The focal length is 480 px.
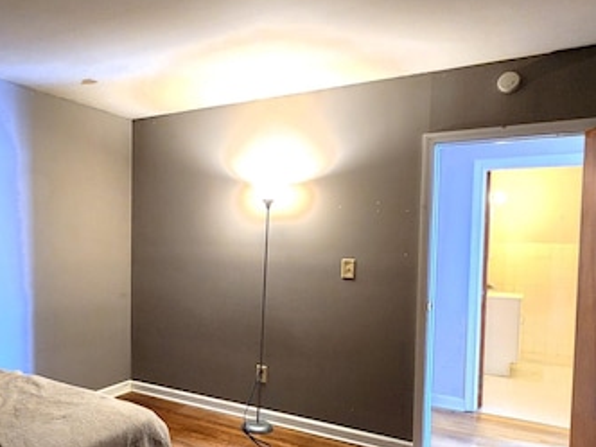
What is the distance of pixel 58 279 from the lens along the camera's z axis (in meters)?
3.36

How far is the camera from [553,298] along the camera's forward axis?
647 cm

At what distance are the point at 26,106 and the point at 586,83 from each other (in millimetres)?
3389

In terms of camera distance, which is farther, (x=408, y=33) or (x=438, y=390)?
(x=438, y=390)

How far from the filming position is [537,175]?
21.6 ft

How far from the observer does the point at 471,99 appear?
126 inches

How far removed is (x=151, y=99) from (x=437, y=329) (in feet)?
10.2

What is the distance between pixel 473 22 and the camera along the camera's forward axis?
8.38 feet

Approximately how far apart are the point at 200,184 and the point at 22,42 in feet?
5.59

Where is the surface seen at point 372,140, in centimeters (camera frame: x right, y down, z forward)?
(44, -53, 339)

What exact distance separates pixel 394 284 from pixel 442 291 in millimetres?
1350

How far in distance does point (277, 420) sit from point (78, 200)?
7.45ft

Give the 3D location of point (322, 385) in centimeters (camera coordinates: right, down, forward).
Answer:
(13, 115, 343)

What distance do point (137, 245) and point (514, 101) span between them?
2.88 metres

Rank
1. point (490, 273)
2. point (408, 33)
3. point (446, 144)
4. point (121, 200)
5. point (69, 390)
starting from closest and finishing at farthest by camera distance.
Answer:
point (69, 390) → point (408, 33) → point (446, 144) → point (121, 200) → point (490, 273)

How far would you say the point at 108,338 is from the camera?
12.4ft

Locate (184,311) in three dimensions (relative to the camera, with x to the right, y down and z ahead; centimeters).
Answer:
(-97, 74, 385)

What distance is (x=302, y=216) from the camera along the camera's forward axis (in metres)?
3.54

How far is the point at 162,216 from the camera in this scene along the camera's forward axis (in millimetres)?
3930

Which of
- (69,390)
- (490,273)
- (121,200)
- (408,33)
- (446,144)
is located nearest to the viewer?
(69,390)

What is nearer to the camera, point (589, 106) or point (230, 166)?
point (589, 106)

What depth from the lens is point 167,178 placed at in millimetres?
3918

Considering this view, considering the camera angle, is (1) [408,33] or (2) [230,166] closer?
(1) [408,33]
